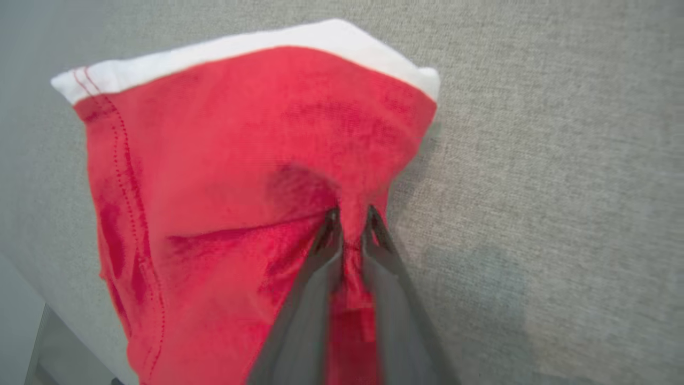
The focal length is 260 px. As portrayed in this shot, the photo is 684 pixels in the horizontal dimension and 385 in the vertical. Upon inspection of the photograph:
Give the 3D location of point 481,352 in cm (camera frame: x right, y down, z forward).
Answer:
(5.4, 6.2, 10.2)

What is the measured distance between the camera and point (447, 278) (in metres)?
0.11

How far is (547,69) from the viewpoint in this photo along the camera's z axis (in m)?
0.11

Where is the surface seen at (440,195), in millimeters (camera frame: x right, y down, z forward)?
(42, 1, 115)

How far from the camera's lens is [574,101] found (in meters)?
0.11

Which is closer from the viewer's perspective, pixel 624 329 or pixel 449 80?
pixel 624 329

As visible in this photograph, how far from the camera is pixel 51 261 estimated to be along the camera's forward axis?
0.729ft

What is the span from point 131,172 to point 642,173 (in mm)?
213

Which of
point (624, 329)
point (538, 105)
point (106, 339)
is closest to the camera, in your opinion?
point (624, 329)

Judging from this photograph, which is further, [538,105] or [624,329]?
[538,105]

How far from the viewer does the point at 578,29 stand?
0.11 metres

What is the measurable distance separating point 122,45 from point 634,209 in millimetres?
364

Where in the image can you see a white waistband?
(240,48)

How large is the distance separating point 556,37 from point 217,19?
0.688 feet

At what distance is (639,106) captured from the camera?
0.10m

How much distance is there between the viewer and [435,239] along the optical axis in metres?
0.11

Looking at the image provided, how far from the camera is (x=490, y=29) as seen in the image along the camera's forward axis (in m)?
0.12

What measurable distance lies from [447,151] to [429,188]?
0.061 ft
